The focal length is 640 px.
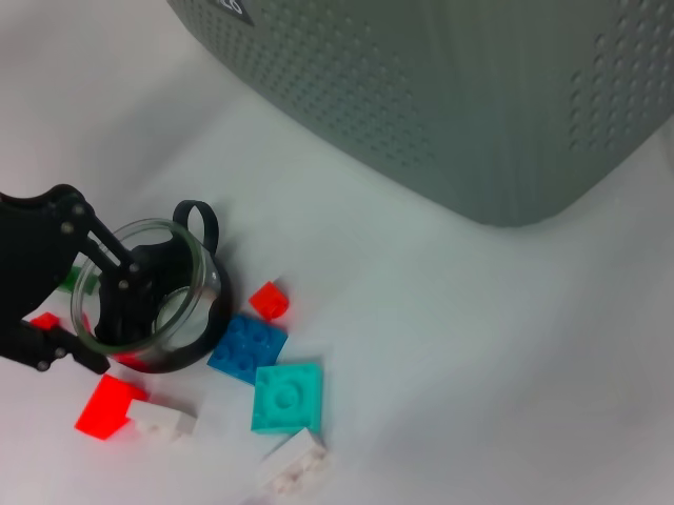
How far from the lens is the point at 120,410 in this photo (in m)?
0.34

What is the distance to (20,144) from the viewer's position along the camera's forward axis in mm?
486

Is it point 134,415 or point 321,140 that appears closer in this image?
point 134,415

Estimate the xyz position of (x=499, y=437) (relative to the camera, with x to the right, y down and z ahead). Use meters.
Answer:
(0.067, 0.079, 0.278)

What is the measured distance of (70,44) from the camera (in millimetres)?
524

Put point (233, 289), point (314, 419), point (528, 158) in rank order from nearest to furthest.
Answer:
point (528, 158) < point (314, 419) < point (233, 289)

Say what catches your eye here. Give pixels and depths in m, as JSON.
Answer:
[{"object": "cup", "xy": [147, 301], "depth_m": 0.347}]

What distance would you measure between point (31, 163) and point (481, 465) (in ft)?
1.25

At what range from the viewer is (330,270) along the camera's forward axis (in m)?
0.34

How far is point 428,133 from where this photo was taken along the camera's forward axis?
0.863ft

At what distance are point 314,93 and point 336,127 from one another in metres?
0.03

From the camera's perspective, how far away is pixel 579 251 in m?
0.30

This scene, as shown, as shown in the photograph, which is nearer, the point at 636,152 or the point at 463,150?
the point at 463,150

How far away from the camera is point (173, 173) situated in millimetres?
418

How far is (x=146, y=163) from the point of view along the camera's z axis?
431mm

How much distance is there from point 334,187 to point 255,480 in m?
0.16

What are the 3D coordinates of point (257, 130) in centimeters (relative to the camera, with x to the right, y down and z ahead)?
(-5.5, -8.0, 40.9)

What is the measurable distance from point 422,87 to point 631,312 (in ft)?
0.46
